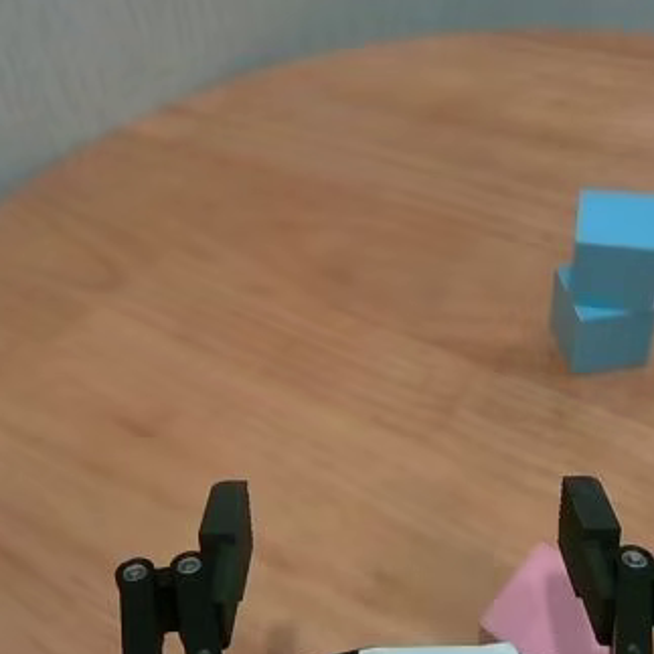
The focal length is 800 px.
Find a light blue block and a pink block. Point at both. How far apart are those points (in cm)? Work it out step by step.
Light blue block: at (618, 254), depth ≈ 26.9 cm
Pink block: at (537, 614), depth ≈ 20.5 cm
Offset across the image ≈ 10.5 cm
Depth offset = 26.9 - 20.5 = 6.4 cm
Total distance = √(offset across the image² + depth offset²) = √(10.5² + 6.4²) = 12.3 cm
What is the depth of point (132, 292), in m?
0.364
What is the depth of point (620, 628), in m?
0.129
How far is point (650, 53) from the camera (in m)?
0.488
